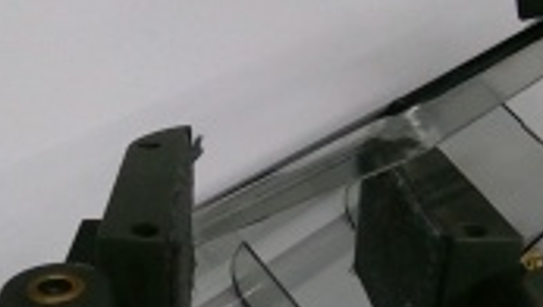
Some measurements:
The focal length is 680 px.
(1) how far away is the spot at 249,54 from the camera in this shot
Answer in cm.
Solution: 31.1 cm
(2) how far away is the spot at 211,292 from the camera in this shot
Answer in cm.
Solution: 22.9 cm
(3) how far away is the spot at 98,104 from the camera in this shot
Answer in cm.
Solution: 26.7 cm
